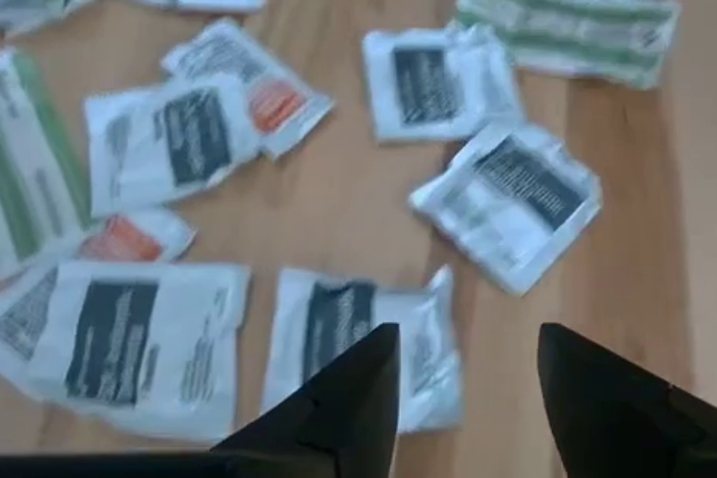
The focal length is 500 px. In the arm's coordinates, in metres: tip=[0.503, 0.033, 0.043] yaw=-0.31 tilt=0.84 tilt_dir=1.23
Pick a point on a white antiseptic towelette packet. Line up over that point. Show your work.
White antiseptic towelette packet: at (287, 107)
Going straight down, the gripper lands at: (456, 385)
Error right in the image ≈ -0.060 m
Error up in the image ≈ 0.097 m
Image right, in the arm's axes = (cos(yaw), sin(yaw)) = (cos(-0.31), sin(-0.31)) = (0.952, -0.305)
Image up, in the arm's axes = (-sin(yaw), cos(yaw)) = (0.305, 0.952)
Move = error right × image right + error up × image up = -0.060 × (0.952, -0.305) + 0.097 × (0.305, 0.952) = (-0.028, 0.111) m
Target = tip + move = (0.503, 0.033) + (-0.028, 0.111) = (0.475, 0.144) m
Length of the move = √((-0.028)² + 0.111²) = 0.114 m
Lined up before the move (within 0.02 m)? 0.114 ≥ 0.02, so no
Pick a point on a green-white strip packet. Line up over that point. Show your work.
Green-white strip packet: at (571, 39)
Going straight down, the gripper lands at: (456, 385)
Error right in the image ≈ 0.050 m
Error up in the image ≈ 0.139 m
Image right, in the arm's axes = (cos(yaw), sin(yaw)) = (cos(-0.31), sin(-0.31)) = (0.952, -0.305)
Image up, in the arm's axes = (-sin(yaw), cos(yaw)) = (0.305, 0.952)
Move = error right × image right + error up × image up = 0.050 × (0.952, -0.305) + 0.139 × (0.305, 0.952) = (0.090, 0.117) m
Target = tip + move = (0.503, 0.033) + (0.090, 0.117) = (0.593, 0.150) m
Length of the move = √(0.090² + 0.117²) = 0.148 m
Lined up before the move (within 0.02 m)? 0.148 ≥ 0.02, so no
